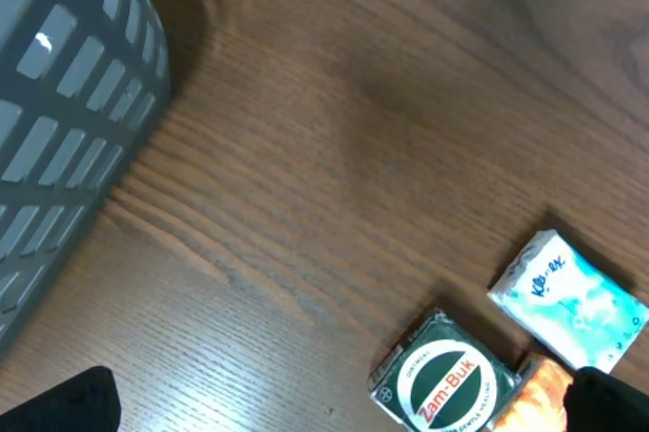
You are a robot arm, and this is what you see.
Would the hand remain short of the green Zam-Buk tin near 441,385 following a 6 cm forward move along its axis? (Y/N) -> Y
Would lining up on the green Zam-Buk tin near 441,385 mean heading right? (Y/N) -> Y
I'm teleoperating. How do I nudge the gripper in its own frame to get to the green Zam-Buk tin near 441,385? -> 5.8 cm to the right, then 12.0 cm down, then 12.5 cm forward
